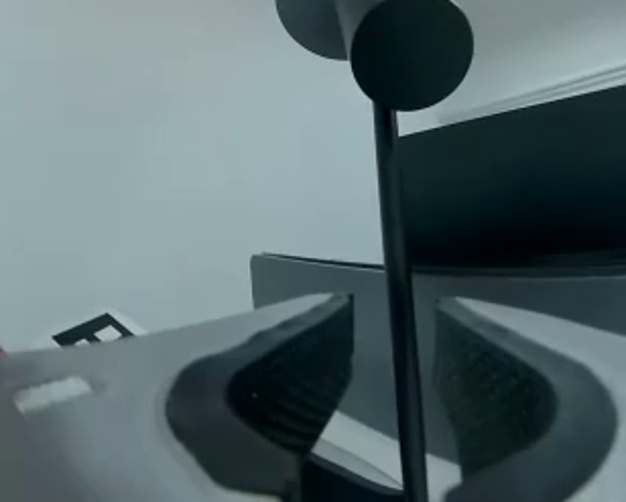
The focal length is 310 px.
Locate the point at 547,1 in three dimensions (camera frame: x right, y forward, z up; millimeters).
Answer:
(2307, 1780, 2385)

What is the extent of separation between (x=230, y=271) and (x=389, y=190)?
1.527 meters

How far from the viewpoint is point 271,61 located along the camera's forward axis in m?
1.642

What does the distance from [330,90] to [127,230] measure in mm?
1497

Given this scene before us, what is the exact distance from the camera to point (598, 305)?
197 mm

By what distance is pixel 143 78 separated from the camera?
1253mm

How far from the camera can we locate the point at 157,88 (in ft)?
4.262

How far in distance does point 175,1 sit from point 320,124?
1128 millimetres

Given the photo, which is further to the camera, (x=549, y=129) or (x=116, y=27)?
(x=116, y=27)

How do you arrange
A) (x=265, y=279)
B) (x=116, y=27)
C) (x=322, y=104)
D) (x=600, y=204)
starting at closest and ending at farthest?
(x=600, y=204), (x=265, y=279), (x=116, y=27), (x=322, y=104)

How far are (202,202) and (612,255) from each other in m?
1.525

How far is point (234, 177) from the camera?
157.7 cm

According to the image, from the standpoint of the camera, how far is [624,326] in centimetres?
18.2

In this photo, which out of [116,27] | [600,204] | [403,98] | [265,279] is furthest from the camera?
[116,27]

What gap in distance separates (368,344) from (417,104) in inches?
15.52

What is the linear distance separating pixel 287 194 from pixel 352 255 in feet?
2.033

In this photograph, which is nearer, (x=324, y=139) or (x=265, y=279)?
(x=265, y=279)

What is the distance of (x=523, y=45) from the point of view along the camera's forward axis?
6.999ft

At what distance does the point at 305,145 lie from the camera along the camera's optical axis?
1827 mm

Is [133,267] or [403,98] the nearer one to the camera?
[403,98]

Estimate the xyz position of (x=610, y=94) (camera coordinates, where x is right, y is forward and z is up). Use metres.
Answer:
(0.382, 0.242, 0.176)

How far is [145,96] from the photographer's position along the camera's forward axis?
1.273m

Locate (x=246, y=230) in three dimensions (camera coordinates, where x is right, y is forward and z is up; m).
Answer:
(-0.340, 1.634, 0.097)
